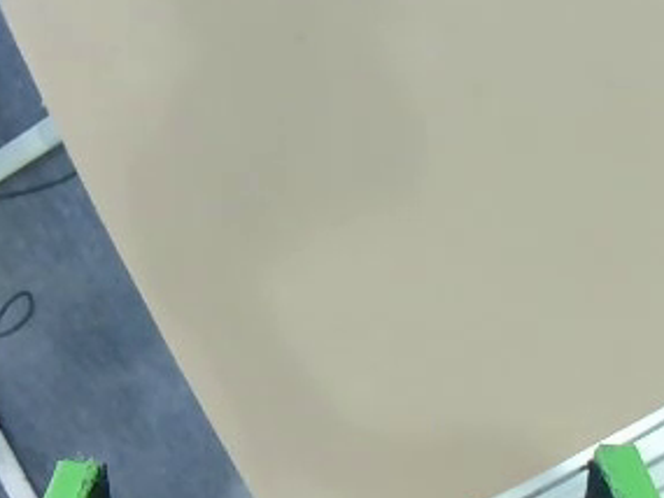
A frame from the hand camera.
What's the depth of the point at (345, 489) in this frame, in centimeters?
=> 67.3 centimetres
The point at (366, 287) and the point at (625, 150): distance, in centimeters?
=> 23.0 centimetres
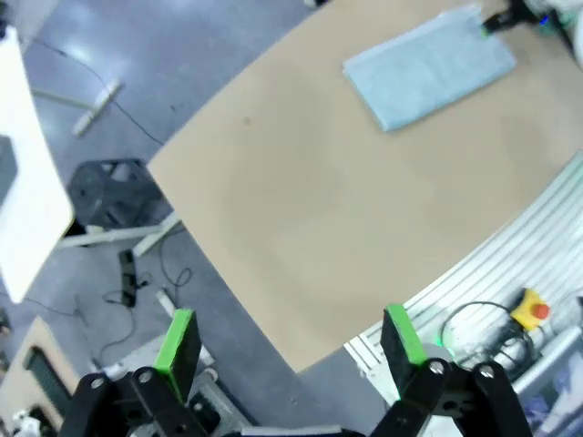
What's the depth of the point at (180, 71) in this frame, in centimeters?
=> 168.6 centimetres
The point at (291, 199) and the point at (352, 221): distance, in centimeters?
=> 13.1 centimetres
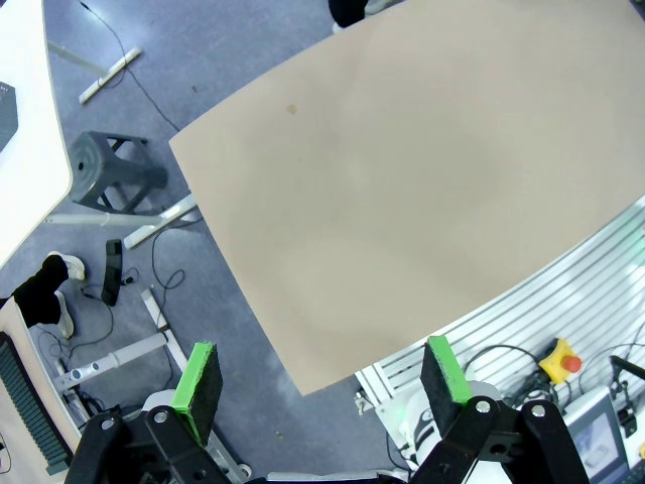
What's the depth of the point at (403, 361) in this frame, in centimeters?
=> 78.3 centimetres
The point at (76, 57) and the point at (197, 86): distance, in centimeters?
=> 73.1 centimetres
